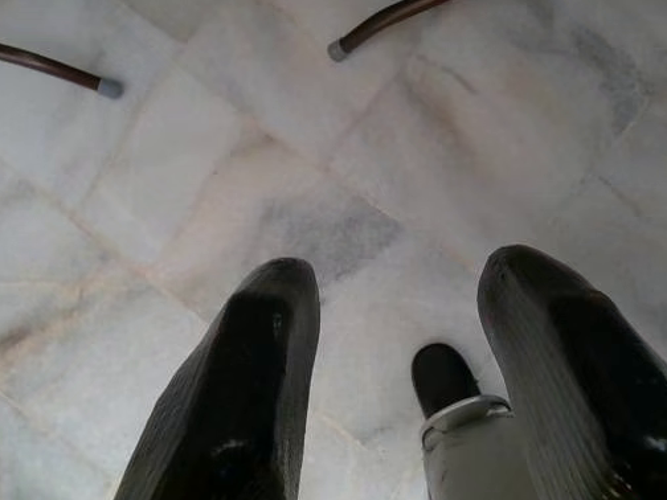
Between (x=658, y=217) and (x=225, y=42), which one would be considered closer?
(x=658, y=217)

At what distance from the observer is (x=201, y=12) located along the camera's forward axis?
2.628ft

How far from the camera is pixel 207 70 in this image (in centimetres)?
78.1

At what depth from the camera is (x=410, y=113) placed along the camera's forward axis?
2.358 ft

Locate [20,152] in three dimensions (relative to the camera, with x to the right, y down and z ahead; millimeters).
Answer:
(-468, -146, 816)

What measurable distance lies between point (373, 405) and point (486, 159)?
349 mm

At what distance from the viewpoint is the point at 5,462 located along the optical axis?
29.17 inches

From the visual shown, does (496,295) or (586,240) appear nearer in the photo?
(496,295)

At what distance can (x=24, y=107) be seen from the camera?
829mm

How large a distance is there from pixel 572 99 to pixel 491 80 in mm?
109

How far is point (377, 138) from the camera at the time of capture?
72.1 centimetres

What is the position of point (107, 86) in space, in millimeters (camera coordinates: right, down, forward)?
(-334, -242, 798)

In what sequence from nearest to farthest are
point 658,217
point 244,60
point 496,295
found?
point 496,295 → point 658,217 → point 244,60

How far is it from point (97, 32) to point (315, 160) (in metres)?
0.41

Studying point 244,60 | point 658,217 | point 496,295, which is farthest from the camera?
point 244,60

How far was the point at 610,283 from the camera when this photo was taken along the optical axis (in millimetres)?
648

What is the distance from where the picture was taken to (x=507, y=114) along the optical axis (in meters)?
0.70

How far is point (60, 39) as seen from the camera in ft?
2.76

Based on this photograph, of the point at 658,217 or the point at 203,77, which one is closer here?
the point at 658,217

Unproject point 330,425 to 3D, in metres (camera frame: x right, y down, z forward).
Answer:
(-0.004, 0.220, 0.675)

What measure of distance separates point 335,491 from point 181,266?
0.35 meters

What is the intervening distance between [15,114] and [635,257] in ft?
2.98

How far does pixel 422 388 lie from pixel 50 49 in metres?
0.75
